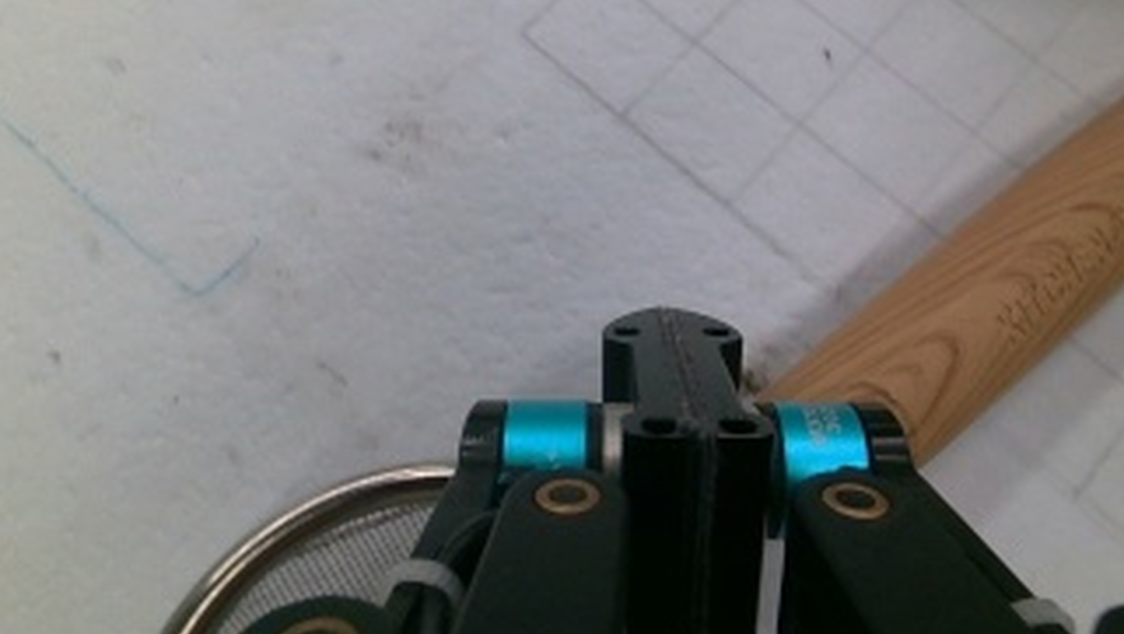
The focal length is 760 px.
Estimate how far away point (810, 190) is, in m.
0.129
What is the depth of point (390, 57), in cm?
13.3
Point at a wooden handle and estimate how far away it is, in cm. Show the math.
Pixel: (1045, 271)
Edge pixels: (1016, 183), (1110, 293)
Size in pixels = sqrt((1110 - 1016)^2 + (293 - 183)^2) = 145 px
Physical size: about 2.2 cm
Distance = focal length * physical size / size in pixels = 760 * 2.2 / 145 = 11.5 cm
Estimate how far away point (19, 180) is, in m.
0.126
